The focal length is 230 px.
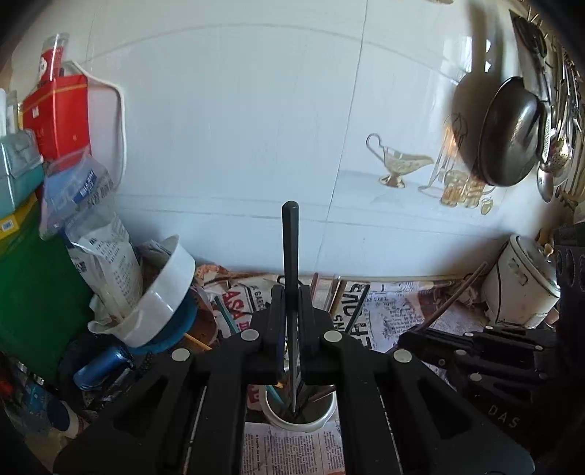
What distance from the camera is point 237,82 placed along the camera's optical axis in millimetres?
238

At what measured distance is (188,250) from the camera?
0.39 m

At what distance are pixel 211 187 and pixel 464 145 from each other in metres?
0.45

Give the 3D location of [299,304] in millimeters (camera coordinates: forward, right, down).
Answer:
(104, 3, 33)

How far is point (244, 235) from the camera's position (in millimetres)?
383

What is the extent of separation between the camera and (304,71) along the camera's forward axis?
23.6cm

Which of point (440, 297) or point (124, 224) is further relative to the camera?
point (440, 297)

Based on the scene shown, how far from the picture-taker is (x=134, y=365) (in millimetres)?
227

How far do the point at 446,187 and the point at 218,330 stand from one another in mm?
496

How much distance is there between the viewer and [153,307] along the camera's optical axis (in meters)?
0.22

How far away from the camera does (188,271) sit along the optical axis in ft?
0.93

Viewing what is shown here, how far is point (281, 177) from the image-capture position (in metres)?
0.33

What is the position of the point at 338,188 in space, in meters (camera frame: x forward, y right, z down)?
(0.341, 0.070, -0.074)

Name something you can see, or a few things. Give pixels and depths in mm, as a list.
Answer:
- black chopstick (291, 255): 103 mm
- white cup (299, 417): 202 mm

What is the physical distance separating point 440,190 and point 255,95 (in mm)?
354

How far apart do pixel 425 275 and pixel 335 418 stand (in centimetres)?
39.1

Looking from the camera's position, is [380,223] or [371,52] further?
[380,223]

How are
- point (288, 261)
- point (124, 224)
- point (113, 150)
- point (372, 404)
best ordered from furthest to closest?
point (124, 224), point (113, 150), point (288, 261), point (372, 404)
